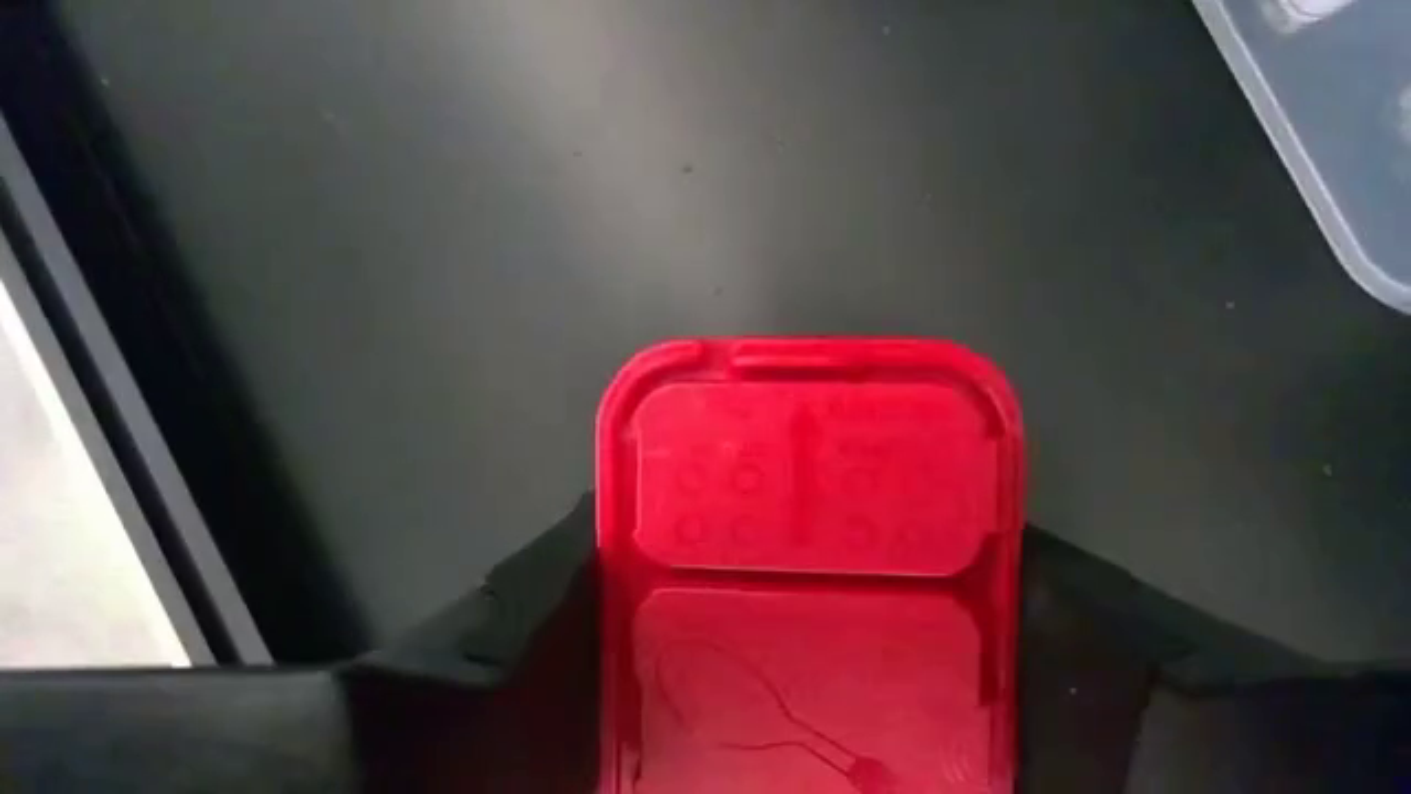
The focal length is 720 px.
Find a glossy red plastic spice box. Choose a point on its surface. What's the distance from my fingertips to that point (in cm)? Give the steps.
Where the fingertips would meet: at (778, 528), depth ≈ 11.0 cm
Glossy red plastic spice box: at (810, 459), depth ≈ 7.7 cm
Ahead = object depth - fingertip depth = 7.7 - 11.0 = -3.3 cm
Right of the fingertips ≈ 0.0 cm
Down from the fingertips ≈ -1.3 cm
Straight-line distance = √(ahead² + right² + down²) = √((-3.3)² + 0.0² + (-1.3)²) = 3.5 cm
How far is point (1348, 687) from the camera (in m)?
0.042
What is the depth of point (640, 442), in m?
0.079
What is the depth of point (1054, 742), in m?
0.072
